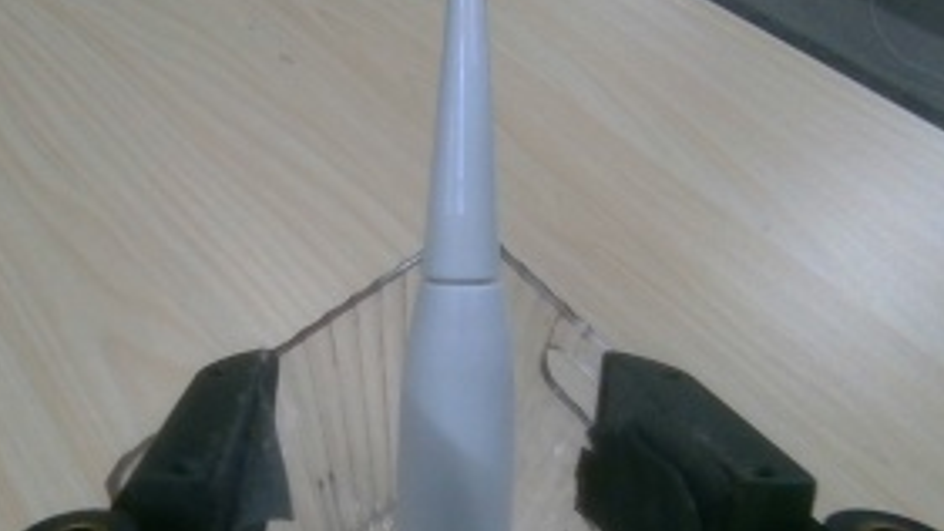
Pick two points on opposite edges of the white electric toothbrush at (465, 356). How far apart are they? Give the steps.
Actual span ≈ 2.0 cm
Edges: (408, 356), (512, 356)
Span in the image = 512 - 408 = 104 px
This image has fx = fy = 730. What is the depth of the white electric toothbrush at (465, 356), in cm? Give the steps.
Depth = focal length · actual span / span in the image = 730 · 2.0 / 104 = 14.0 cm
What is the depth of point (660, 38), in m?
0.37
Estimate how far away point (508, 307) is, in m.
0.14
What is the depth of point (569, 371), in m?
0.15
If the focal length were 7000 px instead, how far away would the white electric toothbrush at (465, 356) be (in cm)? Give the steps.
Depth = focal length · actual span / span in the image = 7000 · 2.0 / 104 = 134.6 cm
